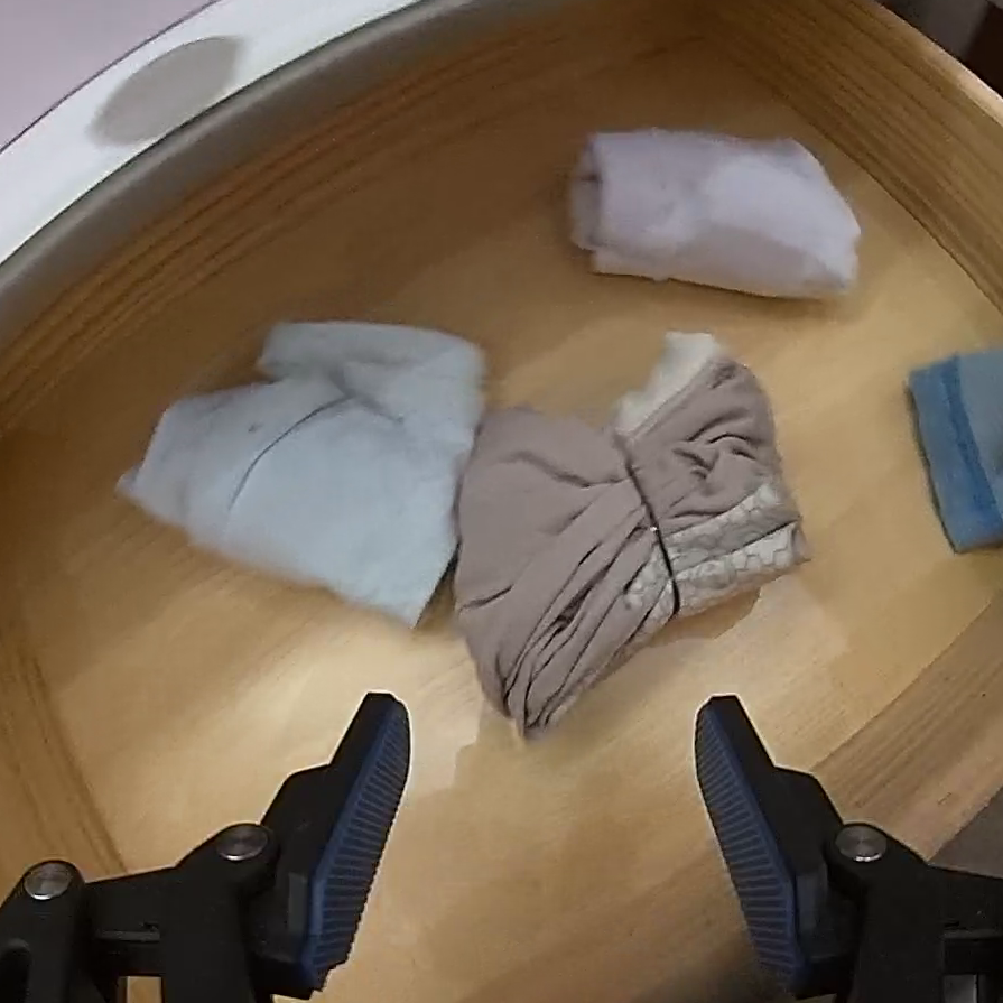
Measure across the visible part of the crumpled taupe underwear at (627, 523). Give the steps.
True size ≈ 8.3 cm
Opposite edges: (453, 598), (781, 458)
Size in pixels = √((781 - 453)² + (598 - 458)²) = 357 px
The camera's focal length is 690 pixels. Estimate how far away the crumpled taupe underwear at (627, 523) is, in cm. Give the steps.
Distance from the camera = focal length × true size / size in pixels = 690 × 8.3 / 357 = 16.0 cm
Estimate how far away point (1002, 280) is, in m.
0.21
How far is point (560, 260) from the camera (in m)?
0.21
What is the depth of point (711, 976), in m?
0.11
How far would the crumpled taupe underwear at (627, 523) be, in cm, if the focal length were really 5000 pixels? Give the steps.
Distance from the camera = focal length × true size / size in pixels = 5000 × 8.3 / 357 = 116.2 cm
